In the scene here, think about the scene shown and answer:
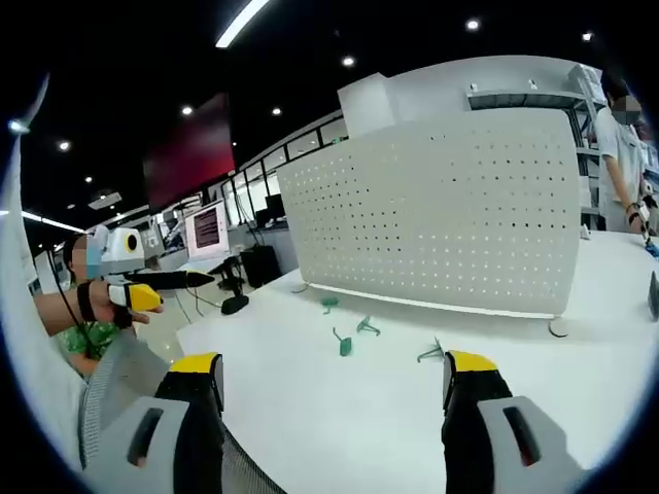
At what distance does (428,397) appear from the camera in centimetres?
22.0

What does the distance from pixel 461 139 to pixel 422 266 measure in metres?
0.253

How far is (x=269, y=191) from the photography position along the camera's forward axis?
15.693ft

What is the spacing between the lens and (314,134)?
388.4cm

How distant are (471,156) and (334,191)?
30.8cm

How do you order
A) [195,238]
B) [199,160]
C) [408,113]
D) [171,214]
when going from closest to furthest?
[199,160] → [195,238] → [408,113] → [171,214]

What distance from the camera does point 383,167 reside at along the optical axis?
0.388 m

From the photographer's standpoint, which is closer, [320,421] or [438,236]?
[320,421]

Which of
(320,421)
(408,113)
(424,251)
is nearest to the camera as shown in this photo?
(320,421)

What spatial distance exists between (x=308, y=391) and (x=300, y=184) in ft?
1.576

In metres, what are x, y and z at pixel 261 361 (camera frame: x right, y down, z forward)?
(-0.137, 0.204, 0.362)

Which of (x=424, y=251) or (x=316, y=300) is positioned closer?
(x=424, y=251)

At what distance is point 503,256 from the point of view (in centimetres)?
29.3

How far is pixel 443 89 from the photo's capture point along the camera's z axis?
1.823 m

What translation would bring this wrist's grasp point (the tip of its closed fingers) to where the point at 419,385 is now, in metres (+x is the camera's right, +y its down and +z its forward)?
(0.110, 0.128, 0.118)

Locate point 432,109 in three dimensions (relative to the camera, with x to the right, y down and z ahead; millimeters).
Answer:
(1233, -1792, 2032)

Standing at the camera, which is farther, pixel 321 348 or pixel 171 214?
pixel 171 214

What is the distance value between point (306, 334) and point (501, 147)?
0.506 meters

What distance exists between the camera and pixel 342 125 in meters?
3.433

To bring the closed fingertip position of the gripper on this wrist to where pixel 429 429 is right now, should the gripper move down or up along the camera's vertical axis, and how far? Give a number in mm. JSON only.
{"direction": "down", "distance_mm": 150}

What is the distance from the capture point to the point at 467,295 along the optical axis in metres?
0.360

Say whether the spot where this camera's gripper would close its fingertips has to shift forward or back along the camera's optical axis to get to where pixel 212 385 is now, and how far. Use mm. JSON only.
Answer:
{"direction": "back", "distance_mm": 56}

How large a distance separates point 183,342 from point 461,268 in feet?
2.235

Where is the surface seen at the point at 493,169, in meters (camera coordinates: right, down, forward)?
(0.257, -0.137, 0.258)

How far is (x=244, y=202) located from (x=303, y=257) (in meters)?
5.167

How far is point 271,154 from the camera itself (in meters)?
4.702

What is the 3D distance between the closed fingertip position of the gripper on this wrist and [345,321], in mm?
334
